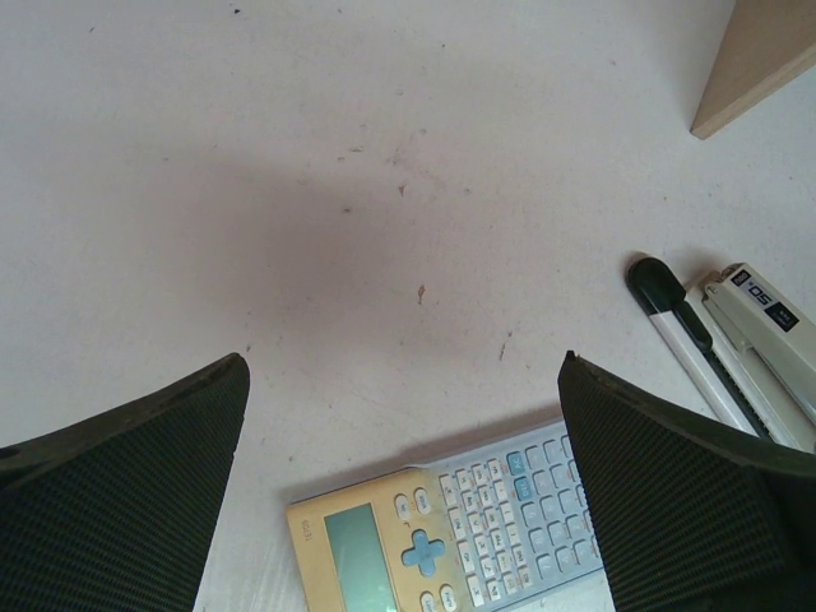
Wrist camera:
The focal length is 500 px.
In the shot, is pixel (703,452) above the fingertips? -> No.
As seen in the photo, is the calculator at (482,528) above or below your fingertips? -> The calculator at (482,528) appears below the fingertips in the photo.
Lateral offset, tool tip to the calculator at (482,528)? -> That's 3.8cm to the right.
